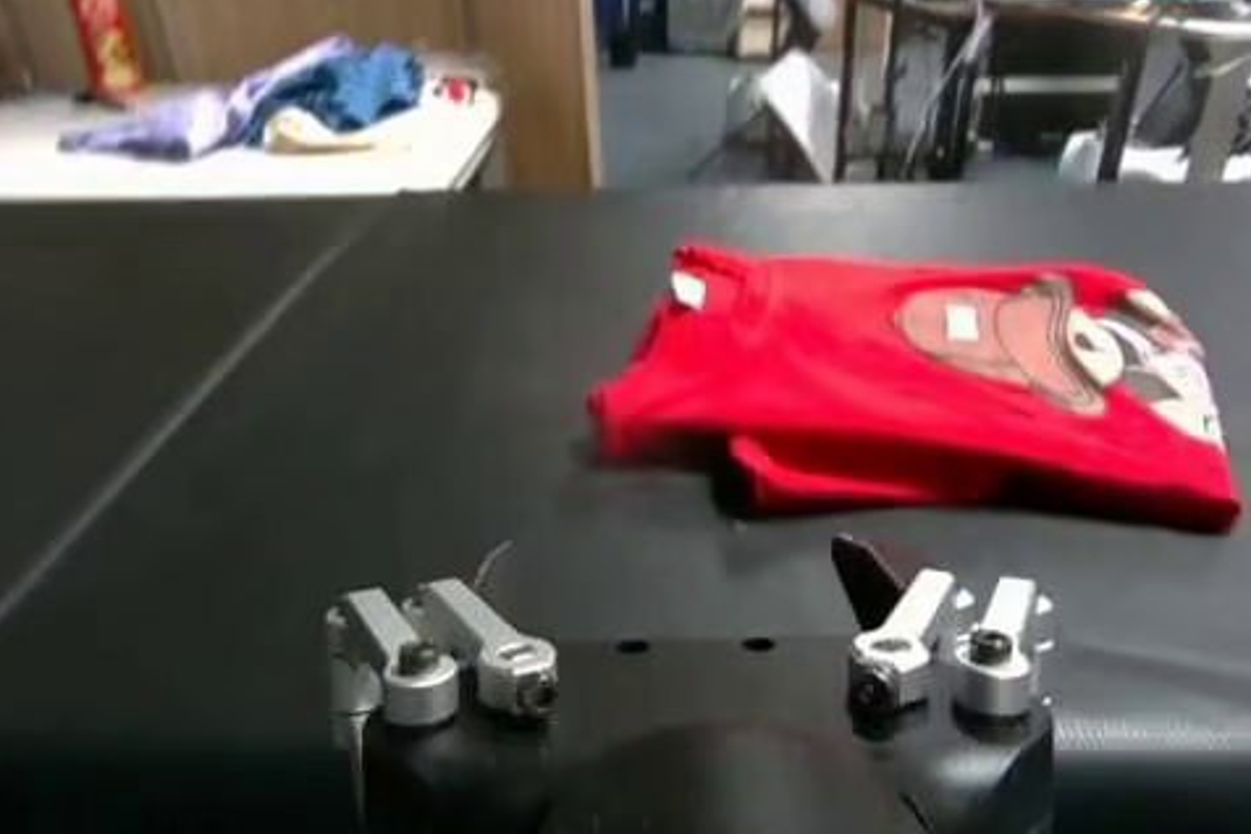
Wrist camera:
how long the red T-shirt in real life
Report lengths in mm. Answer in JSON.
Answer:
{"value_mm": 266}
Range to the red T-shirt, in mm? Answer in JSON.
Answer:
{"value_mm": 396}
